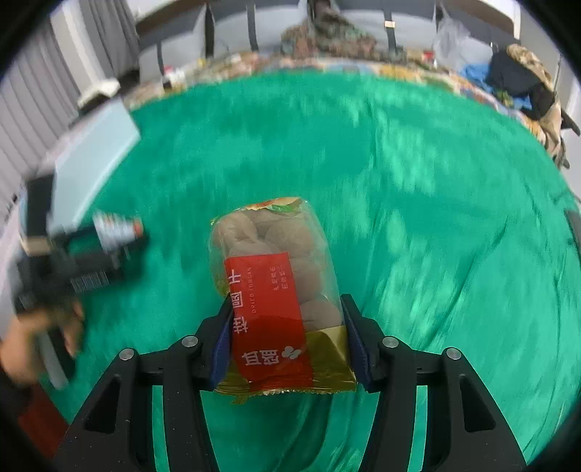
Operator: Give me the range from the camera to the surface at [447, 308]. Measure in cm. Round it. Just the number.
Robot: 13
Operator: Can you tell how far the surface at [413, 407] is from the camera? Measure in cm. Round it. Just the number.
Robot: 4
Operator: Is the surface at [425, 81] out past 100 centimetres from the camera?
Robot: no
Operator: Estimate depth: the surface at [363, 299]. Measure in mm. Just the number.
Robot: 142
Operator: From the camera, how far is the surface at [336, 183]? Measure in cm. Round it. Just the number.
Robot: 20
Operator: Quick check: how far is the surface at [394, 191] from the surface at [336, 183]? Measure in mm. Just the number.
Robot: 54
